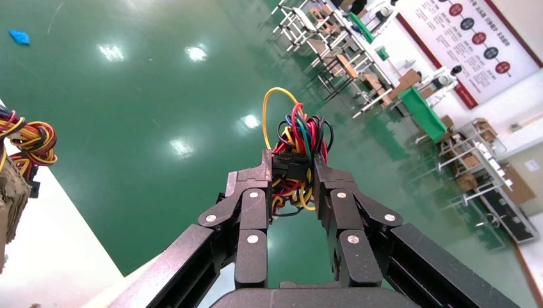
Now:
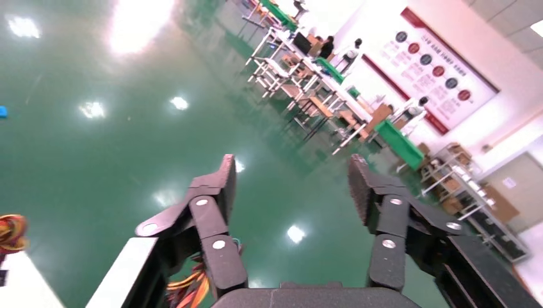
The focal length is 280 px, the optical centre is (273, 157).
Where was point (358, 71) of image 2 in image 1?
[390, 31]
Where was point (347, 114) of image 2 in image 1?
[372, 77]
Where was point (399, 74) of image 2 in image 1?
[434, 38]
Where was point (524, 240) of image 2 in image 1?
[534, 223]
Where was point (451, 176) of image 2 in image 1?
[471, 152]
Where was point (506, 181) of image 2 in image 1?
[528, 164]
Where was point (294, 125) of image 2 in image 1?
[317, 83]
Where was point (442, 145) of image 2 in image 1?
[468, 120]
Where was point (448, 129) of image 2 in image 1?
[477, 104]
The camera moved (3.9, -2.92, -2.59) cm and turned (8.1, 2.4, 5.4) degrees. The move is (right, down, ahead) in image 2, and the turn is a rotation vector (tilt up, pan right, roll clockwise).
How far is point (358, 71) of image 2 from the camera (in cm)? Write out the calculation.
Match in image 1: (390, 31)
Lens distortion: small
Corrected for the turn = (390, 31) rotated by (-8.1, -2.4, -5.4) degrees = (361, 68)
Disparity in x = 361 - 358 = 3 px, too small to triangulate
Depth ≈ 383.7 cm
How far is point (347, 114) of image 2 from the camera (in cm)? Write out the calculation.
Match in image 1: (372, 77)
Lens distortion: small
Corrected for the turn = (372, 77) rotated by (-8.1, -2.4, -5.4) degrees = (350, 111)
Disparity in x = 350 - 347 = 3 px, too small to triangulate
Depth ≈ 306.9 cm
